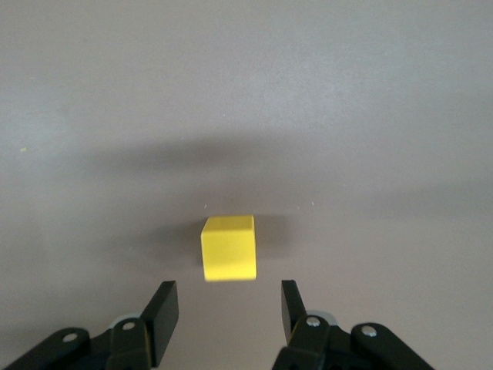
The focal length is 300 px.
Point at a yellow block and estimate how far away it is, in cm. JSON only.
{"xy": [228, 235], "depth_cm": 27.4}
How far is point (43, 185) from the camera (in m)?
0.319
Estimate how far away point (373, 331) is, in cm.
10.3
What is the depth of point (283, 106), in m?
0.295
